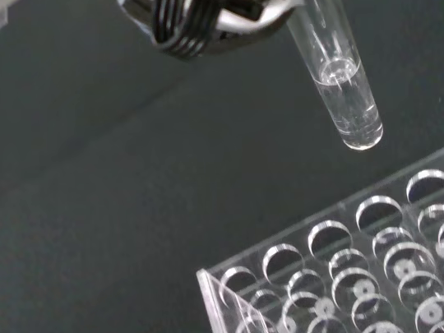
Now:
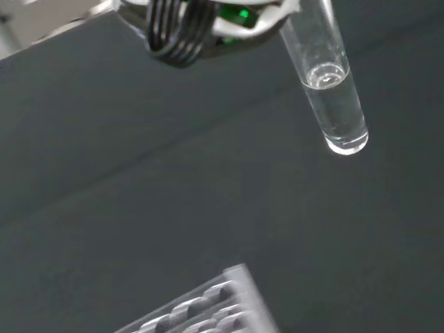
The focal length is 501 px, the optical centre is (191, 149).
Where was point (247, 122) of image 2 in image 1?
out of view
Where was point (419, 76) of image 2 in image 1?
out of view
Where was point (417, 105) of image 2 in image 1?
out of view
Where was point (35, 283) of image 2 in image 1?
[294, 107]
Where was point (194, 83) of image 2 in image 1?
out of view
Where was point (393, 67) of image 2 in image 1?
out of view
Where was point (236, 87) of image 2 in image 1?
out of view
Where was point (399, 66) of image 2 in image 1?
out of view
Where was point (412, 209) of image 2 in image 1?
out of view
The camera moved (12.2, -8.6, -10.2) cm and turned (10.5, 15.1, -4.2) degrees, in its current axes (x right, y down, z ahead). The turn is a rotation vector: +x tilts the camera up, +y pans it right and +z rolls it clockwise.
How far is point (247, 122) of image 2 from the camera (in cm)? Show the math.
Same point in image 1: out of view, so can't triangulate
Depth ≈ 55.3 cm
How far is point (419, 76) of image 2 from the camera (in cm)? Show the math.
Same point in image 1: out of view, so can't triangulate
Depth ≈ 53.9 cm
